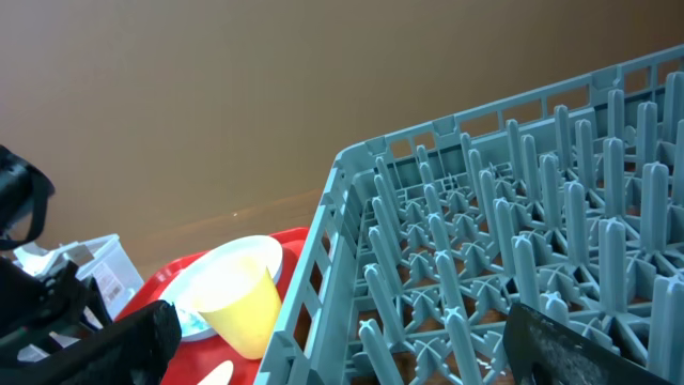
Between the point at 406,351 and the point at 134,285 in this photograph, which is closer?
the point at 406,351

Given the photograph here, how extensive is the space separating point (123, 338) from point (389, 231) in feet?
1.05

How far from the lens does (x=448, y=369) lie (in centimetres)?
25.1

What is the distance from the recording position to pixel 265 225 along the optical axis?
24.08 inches

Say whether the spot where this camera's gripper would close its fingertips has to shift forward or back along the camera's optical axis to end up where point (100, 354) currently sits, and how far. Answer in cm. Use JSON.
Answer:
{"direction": "back", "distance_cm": 2.9}

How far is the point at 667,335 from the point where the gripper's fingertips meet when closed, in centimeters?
21.2

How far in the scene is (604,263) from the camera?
0.786ft

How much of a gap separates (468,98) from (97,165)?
2.412ft

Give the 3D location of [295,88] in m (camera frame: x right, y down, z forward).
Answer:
(-0.073, -0.175, 0.590)

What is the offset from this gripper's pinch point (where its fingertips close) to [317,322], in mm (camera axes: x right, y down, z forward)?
(-16, 68, 177)

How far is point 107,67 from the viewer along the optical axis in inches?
24.33

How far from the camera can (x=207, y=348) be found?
37.7 centimetres

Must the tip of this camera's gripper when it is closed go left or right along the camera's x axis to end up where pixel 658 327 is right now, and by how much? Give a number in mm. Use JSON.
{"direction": "right", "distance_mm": 184}

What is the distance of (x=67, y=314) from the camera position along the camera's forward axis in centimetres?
31.4

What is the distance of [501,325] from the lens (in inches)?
10.40

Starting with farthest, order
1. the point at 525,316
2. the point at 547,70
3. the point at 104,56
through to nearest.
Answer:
the point at 104,56 > the point at 547,70 > the point at 525,316

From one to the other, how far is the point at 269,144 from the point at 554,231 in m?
0.47

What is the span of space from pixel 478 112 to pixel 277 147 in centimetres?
35.6

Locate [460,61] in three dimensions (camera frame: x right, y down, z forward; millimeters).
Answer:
(189, -202, 537)

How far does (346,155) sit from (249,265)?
21.0 cm

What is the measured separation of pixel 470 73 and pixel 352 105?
195mm

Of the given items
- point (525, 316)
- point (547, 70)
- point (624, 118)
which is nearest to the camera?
point (525, 316)

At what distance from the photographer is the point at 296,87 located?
590mm

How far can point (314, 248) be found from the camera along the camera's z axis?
306 millimetres

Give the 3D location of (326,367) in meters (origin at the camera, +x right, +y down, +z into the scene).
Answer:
(-0.009, 0.131, 0.256)

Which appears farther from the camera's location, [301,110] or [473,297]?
[301,110]
